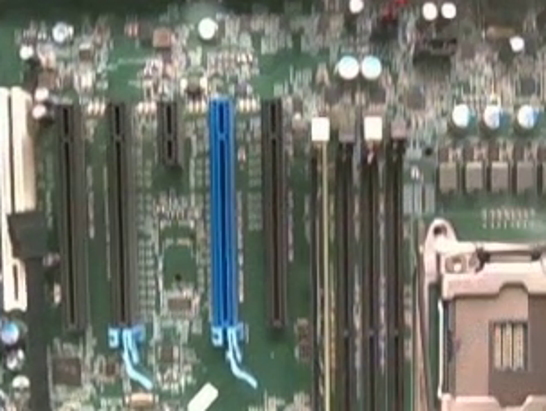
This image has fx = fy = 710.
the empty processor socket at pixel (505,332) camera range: 29 centimetres
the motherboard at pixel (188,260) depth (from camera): 29 centimetres
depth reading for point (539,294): 28 centimetres
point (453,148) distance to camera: 29 centimetres
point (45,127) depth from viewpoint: 30 centimetres
